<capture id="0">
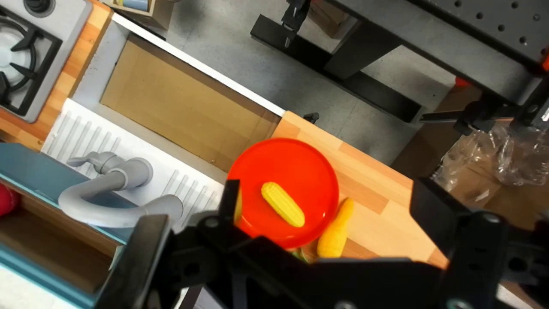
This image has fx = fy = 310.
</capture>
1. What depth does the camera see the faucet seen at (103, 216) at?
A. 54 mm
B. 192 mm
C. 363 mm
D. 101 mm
C.
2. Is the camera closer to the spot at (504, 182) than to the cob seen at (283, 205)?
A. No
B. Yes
A.
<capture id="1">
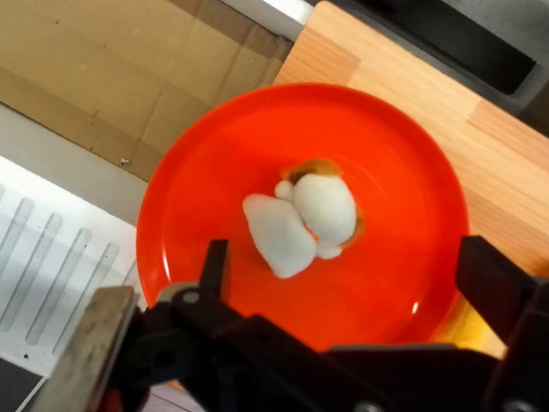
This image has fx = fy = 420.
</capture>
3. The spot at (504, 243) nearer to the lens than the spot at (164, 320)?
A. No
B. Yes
A.
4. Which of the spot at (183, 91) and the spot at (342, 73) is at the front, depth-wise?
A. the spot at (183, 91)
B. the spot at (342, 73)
B.
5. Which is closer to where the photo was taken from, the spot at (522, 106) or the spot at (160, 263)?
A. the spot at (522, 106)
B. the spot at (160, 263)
B.
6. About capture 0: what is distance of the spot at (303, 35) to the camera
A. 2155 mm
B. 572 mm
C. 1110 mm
C.
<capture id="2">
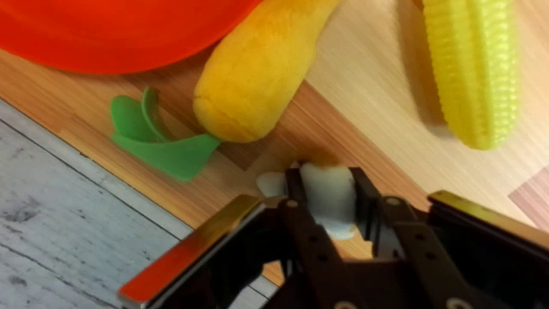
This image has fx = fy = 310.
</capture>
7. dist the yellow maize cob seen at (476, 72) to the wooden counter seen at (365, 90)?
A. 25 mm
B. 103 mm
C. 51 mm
C.
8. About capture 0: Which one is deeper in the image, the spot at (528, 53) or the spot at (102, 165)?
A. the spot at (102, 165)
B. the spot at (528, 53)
A.
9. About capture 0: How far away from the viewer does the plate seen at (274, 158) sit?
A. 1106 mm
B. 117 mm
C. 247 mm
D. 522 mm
D.
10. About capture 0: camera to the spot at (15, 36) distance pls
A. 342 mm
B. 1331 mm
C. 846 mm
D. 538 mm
D.
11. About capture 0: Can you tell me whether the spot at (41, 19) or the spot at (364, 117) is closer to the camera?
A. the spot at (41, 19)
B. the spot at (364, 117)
A.
